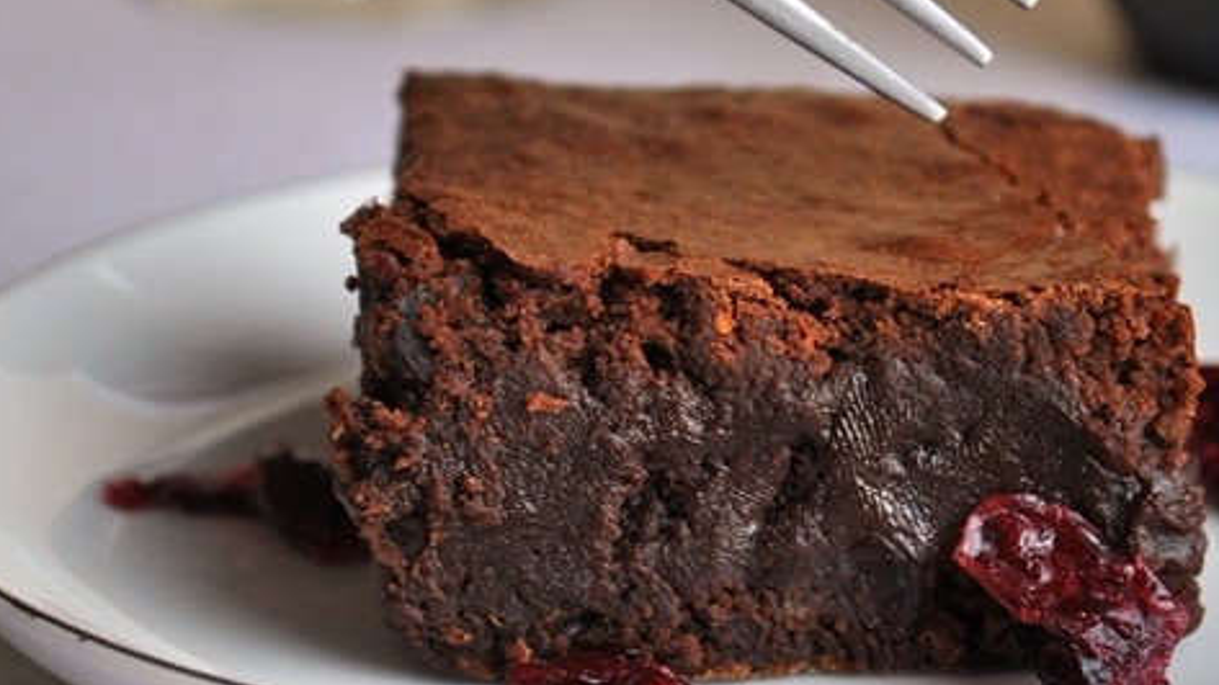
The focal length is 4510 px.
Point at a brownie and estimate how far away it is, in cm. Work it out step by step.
Location: (748, 369)
Edge pixels: (331, 400), (1189, 346)
Size in pixels = sqrt((1189 - 331)**2 + (400 - 346)**2) = 860 px
Real size ~ 7.7 cm
Depth = focal length * real size / size in pixels = 4510 * 7.7 / 860 = 40.4 cm
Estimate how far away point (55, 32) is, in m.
0.65
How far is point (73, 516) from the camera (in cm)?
42.1
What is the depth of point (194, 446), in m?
0.45
